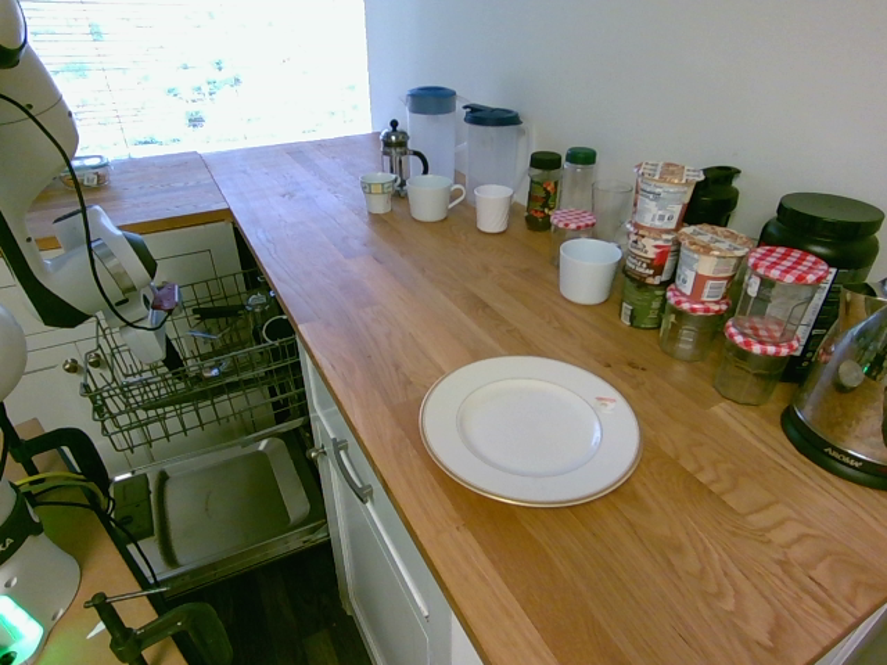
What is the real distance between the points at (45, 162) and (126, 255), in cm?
18.6
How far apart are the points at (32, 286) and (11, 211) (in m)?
0.13
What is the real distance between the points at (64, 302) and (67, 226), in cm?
14.8
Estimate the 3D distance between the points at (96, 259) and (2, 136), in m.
0.20
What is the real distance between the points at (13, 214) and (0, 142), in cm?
8.5
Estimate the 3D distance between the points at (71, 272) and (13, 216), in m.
0.10
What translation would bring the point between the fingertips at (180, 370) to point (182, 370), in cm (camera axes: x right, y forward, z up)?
0.7, -0.9, 0.1
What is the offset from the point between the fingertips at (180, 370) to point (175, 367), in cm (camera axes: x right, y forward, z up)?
-0.1, -2.0, 0.7
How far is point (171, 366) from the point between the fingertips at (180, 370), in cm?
2.9
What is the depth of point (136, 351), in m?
0.90
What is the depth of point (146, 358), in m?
0.91
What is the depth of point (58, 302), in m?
0.75
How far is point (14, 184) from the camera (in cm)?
63.9
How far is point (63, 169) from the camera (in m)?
0.65
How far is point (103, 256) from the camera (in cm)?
78.5
